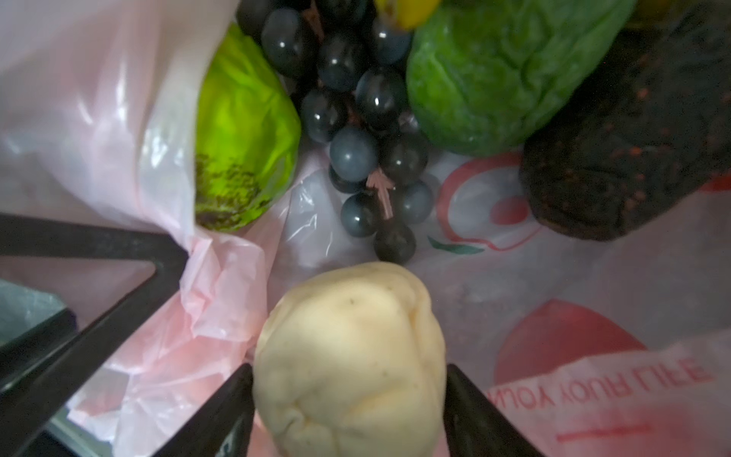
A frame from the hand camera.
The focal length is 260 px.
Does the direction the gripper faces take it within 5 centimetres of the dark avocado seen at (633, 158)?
No.
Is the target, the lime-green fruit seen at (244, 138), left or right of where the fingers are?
Left.
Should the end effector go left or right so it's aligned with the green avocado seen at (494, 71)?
Right.
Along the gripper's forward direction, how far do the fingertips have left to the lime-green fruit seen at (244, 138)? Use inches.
1 inch.
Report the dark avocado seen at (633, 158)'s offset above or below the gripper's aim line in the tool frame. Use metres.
The up/down move of the end effector in its own frame that lines it up with the dark avocado seen at (633, 158) is 0.07 metres up.
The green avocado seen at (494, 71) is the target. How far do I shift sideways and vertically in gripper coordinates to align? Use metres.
The gripper should go 0.04 metres to the right and 0.09 metres up.
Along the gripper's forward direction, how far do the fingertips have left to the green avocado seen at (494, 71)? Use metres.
0.02 metres.
